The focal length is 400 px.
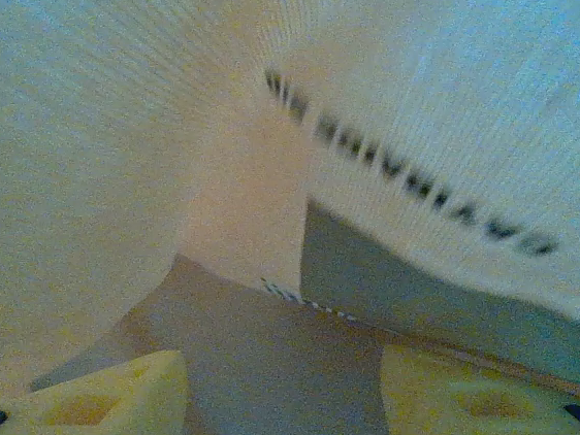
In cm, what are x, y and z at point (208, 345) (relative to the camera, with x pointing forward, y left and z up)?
(14.3, 2.9, -4.6)

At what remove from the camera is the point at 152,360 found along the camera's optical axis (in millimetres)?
83

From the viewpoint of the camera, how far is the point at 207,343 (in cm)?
14.3

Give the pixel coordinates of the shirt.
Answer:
(103,121)

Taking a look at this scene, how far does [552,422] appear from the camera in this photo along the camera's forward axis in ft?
0.198

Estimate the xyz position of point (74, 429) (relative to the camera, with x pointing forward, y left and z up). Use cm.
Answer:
(6.0, 3.2, -3.2)

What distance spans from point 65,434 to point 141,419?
0.47 inches

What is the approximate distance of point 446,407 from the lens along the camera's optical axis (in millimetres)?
64

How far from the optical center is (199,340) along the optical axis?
144 millimetres

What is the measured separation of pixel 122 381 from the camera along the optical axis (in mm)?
75

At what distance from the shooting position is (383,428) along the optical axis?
12.7 cm

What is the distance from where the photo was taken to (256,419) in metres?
0.131
